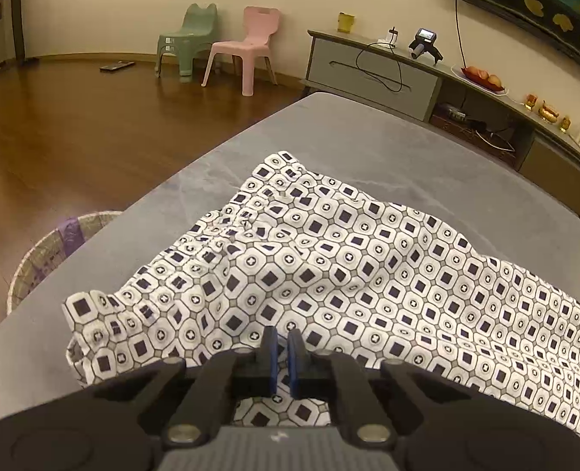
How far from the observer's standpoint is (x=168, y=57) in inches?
87.15

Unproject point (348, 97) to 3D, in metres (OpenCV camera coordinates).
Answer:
(0.315, -0.739, 1.574)

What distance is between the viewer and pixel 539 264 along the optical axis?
0.956 ft

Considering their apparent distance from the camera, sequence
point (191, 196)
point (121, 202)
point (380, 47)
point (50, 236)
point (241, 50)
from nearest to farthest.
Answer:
point (191, 196) < point (50, 236) < point (121, 202) < point (380, 47) < point (241, 50)

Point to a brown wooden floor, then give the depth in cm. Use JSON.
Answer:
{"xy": [62, 123], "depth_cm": 151.4}

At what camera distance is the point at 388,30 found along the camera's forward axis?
5.096 feet

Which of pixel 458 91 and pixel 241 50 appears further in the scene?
pixel 241 50

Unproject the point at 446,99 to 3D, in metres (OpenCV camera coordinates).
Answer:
(0.859, -0.764, 1.493)

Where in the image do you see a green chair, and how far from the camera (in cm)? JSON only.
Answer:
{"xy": [187, 37], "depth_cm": 185.0}

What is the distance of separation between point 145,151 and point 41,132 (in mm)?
896

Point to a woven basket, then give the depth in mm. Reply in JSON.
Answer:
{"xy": [49, 257], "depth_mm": 436}

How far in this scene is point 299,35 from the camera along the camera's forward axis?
1.829 metres

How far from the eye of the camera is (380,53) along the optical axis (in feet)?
4.402

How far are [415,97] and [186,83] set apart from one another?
1.540 metres

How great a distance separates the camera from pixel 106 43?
8.026 feet

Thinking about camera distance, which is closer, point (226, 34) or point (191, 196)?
point (191, 196)

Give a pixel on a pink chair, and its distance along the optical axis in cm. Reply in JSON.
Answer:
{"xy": [249, 47], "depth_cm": 175.0}

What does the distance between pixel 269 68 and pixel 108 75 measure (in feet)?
4.675

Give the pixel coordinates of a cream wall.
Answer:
(128, 7)

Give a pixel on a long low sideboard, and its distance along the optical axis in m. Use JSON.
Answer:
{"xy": [371, 75], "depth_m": 1.437}

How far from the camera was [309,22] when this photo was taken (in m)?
1.743

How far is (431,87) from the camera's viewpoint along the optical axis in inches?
52.12

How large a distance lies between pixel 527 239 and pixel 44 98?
302.4cm
